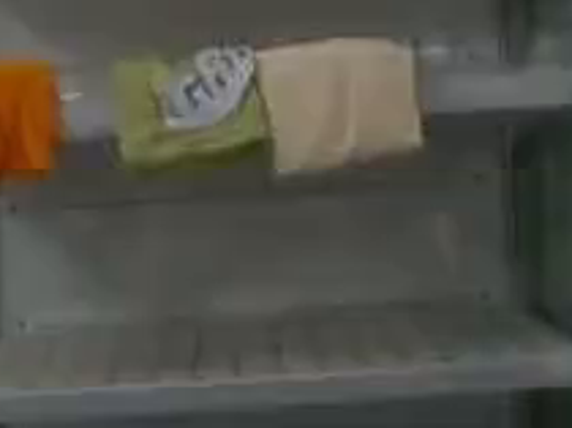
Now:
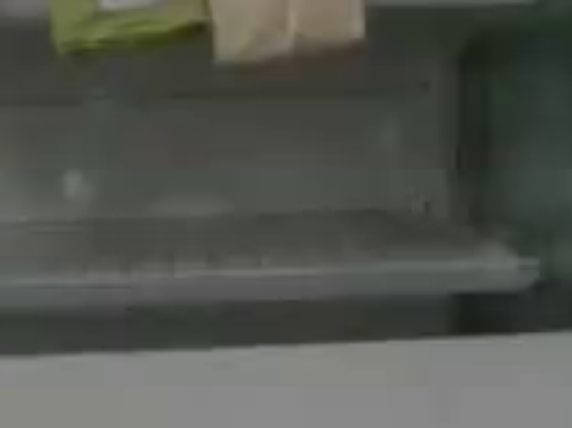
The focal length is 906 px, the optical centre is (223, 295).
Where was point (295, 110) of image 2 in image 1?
[352, 206]
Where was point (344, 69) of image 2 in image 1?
[399, 166]
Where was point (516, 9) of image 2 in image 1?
[569, 108]
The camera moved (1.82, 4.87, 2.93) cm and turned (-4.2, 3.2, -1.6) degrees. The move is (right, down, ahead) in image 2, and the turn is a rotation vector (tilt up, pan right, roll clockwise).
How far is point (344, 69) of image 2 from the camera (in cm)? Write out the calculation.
In image 1: (399, 166)
Lens distortion: small
Without the rotation = (399, 166) rotated by (4.2, -3.2, 1.6) degrees = (353, 103)
Shift in y = 103 - 69 = 34 px
Pixels from centre = 103 - 295 = -192 px
Depth = (focal length · move down - pixels from centre · move ahead) / shift = (906 · 4.87 - (-192) · 2.93) / 34 = (4412.22 - (-562.56)) / 34 = 4974.78 / 34 = 146.3 cm
